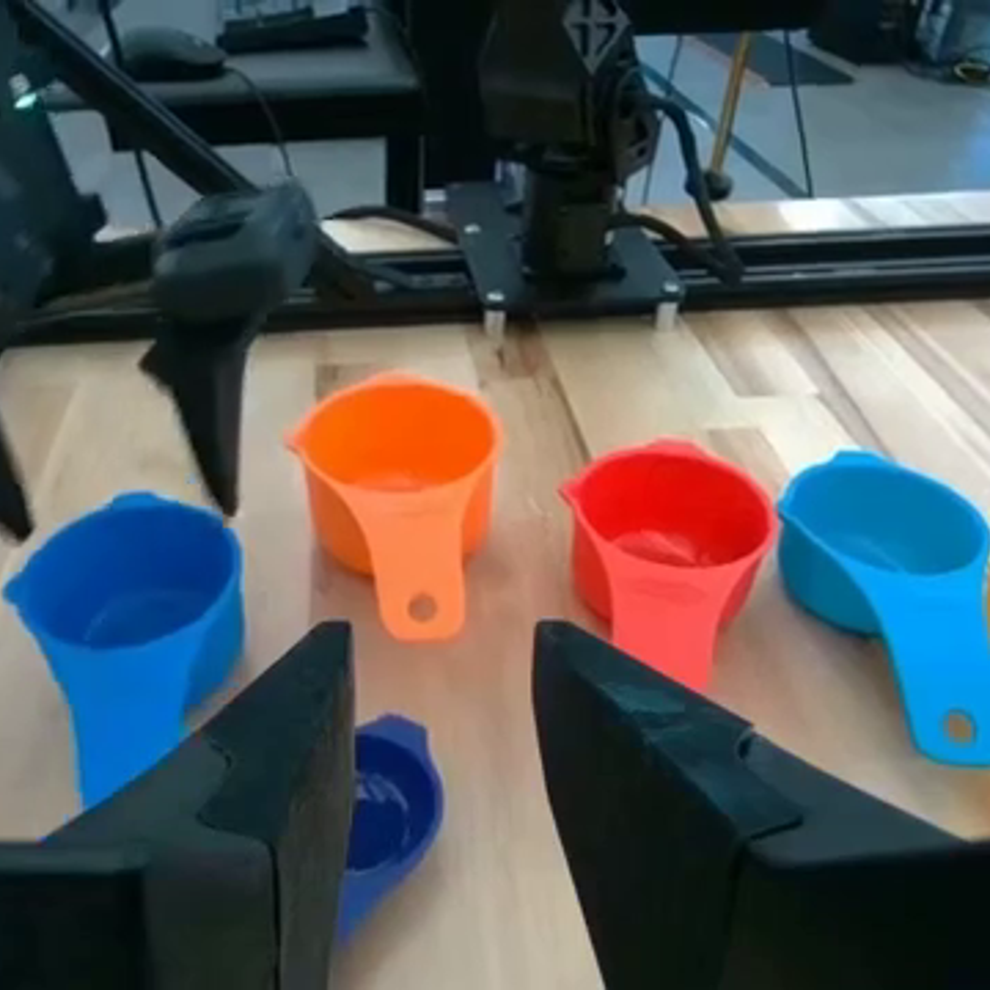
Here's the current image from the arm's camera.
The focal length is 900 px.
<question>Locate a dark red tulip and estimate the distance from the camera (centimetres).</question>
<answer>dark red tulip not found</answer>
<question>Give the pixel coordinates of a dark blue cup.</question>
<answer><383, 807></answer>
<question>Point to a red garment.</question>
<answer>not in the image</answer>
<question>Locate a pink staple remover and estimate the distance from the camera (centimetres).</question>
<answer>pink staple remover not visible</answer>
